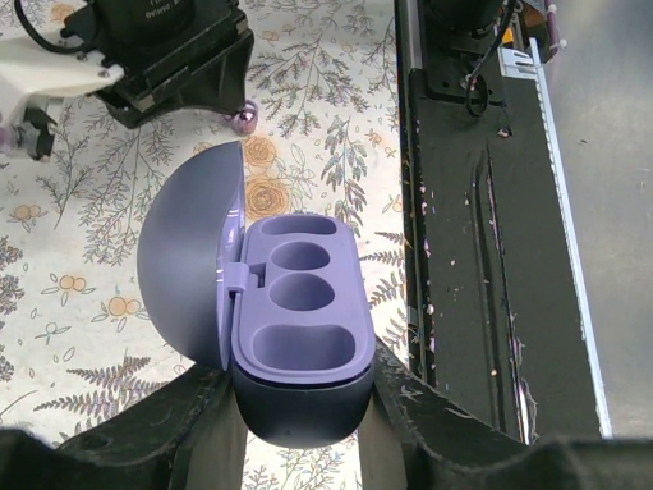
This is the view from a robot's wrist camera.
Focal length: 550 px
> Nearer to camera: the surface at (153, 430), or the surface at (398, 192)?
surface at (153, 430)
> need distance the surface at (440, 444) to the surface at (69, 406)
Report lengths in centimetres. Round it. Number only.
31
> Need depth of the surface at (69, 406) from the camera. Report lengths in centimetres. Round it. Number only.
32
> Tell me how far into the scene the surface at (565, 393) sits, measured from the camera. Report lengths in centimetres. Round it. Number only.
38
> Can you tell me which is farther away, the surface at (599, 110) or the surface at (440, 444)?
surface at (599, 110)
